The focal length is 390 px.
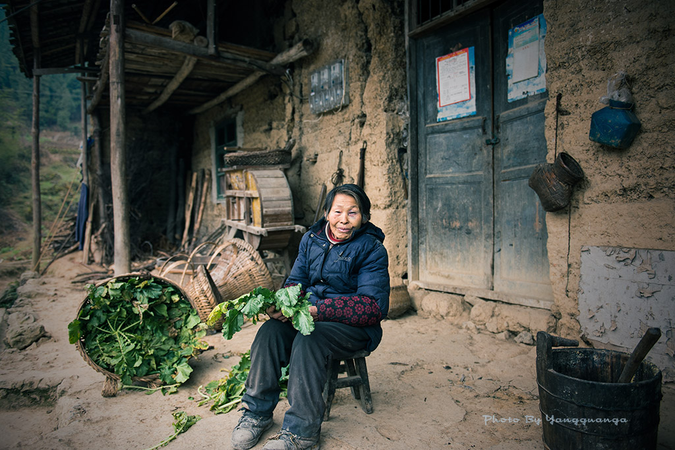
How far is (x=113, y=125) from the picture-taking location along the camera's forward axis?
4.73m

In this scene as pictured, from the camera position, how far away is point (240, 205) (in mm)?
5727

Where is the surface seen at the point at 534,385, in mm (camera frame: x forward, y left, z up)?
(2709, -1359, -1106)

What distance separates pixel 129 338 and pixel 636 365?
10.1 ft

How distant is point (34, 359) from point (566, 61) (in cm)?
502

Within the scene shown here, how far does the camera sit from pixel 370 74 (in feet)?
14.8

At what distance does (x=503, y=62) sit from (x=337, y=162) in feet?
7.15

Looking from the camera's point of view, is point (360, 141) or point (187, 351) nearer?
point (187, 351)

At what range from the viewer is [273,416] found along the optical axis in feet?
7.73

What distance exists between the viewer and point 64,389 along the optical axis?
2896 millimetres

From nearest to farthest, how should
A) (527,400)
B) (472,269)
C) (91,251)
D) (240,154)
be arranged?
(527,400), (472,269), (240,154), (91,251)

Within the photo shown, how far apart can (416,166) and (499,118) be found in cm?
102

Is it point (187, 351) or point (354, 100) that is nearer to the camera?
point (187, 351)

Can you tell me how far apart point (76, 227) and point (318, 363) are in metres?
8.88

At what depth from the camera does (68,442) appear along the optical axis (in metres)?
2.22

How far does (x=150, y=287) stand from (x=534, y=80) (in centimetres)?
361

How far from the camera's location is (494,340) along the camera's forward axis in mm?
3479

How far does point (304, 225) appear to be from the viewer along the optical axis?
5730 millimetres

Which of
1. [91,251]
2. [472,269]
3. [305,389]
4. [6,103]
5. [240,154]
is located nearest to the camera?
[305,389]

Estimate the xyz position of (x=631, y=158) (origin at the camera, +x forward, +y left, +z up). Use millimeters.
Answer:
(2586, -1940, 439)

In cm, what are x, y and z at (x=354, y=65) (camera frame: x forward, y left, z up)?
(460, -20, 187)

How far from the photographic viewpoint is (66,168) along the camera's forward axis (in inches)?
649

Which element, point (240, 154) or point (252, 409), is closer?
point (252, 409)
